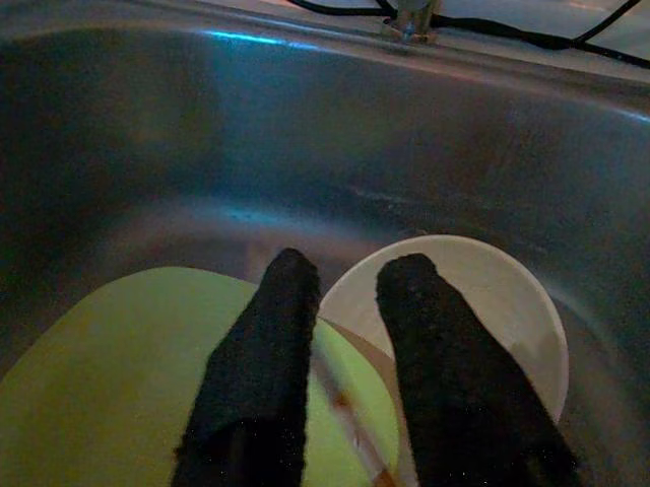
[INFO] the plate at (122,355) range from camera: 10 inches
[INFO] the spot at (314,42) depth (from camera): 12 inches
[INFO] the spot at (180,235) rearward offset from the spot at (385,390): 4 inches
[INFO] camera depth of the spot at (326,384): 10 inches
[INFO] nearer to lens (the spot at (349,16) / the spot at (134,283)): the spot at (134,283)
